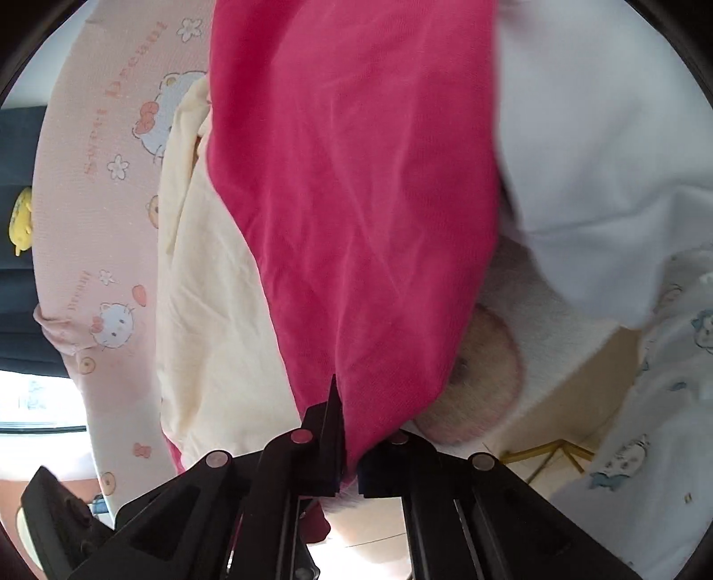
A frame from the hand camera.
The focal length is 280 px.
Operator: i need the depth for pixel (x=260, y=488)
A. 9 cm
B. 3 cm
C. 2 cm
D. 5 cm
Robot: D
Operator: Compute the depth of pixel (x=140, y=162) in camera coordinates.
A. 34 cm
B. 72 cm
C. 16 cm
Robot: A
Operator: How far back from the lens is pixel (x=449, y=515)?
A. 7 cm
B. 4 cm
Robot: B
Operator: Compute the depth of pixel (x=420, y=512) in camera coordinates.
A. 7 cm
B. 3 cm
C. 4 cm
Robot: C
Operator: How far is pixel (x=309, y=452) from me, looking through this camera?
A. 3 cm
B. 26 cm
C. 6 cm
D. 13 cm
Robot: C
